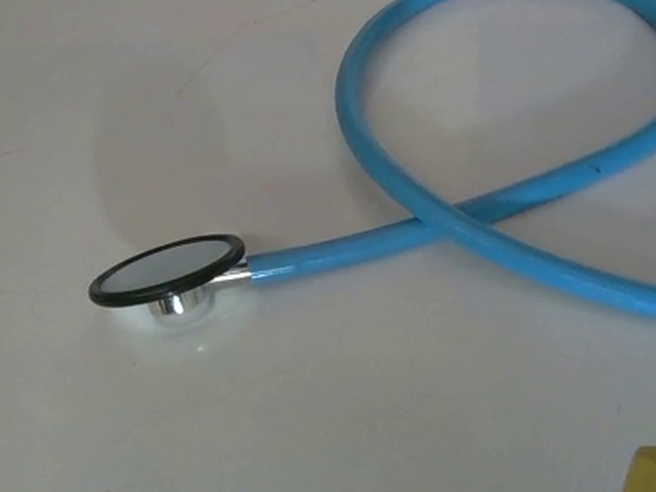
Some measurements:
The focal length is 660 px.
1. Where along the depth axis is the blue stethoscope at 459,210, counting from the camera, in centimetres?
20.2 centimetres
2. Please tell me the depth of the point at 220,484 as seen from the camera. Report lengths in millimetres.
162 millimetres
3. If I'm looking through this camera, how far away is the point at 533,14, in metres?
0.268 metres
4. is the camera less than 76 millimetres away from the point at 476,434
no
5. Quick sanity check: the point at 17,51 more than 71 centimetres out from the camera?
no
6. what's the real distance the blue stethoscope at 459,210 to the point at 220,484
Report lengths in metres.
0.105 metres
